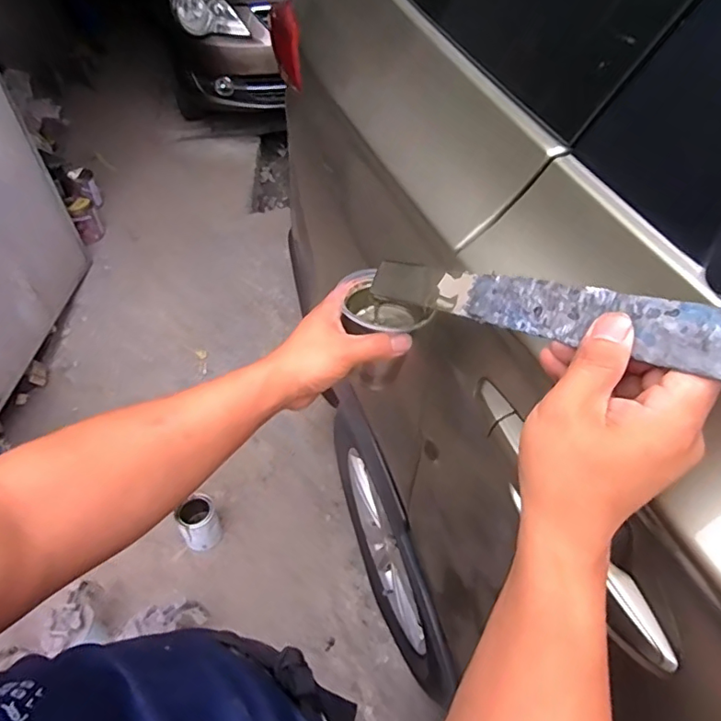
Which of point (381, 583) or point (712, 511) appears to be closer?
point (712, 511)

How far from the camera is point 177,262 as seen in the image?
2244 mm

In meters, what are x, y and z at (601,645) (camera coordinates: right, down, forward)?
(0.123, 0.145, 0.279)

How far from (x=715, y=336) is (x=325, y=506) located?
4.680 ft

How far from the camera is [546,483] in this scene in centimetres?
26.5

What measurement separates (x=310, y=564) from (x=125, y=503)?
3.921 feet

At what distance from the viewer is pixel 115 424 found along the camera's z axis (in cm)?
37.1

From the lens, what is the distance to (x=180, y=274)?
218.9cm

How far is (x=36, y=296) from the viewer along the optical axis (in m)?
1.751

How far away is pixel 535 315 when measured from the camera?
0.326 m

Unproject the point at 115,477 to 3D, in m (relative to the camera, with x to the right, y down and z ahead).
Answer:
(-0.160, 0.076, 0.349)

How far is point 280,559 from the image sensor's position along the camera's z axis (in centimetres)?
147.5

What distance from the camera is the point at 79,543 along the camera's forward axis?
0.332m

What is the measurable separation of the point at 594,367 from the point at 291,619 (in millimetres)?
1303

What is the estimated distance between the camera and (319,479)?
1644 mm

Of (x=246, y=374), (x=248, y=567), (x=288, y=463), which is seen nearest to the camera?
(x=246, y=374)

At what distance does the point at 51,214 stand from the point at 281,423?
1.032 meters

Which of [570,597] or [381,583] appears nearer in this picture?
[570,597]

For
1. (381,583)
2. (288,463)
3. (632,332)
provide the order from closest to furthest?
(632,332), (381,583), (288,463)

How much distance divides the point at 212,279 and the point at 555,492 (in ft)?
6.693

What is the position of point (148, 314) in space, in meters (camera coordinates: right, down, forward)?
(-0.823, -0.177, 2.069)

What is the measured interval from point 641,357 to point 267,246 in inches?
83.33

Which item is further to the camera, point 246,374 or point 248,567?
point 248,567
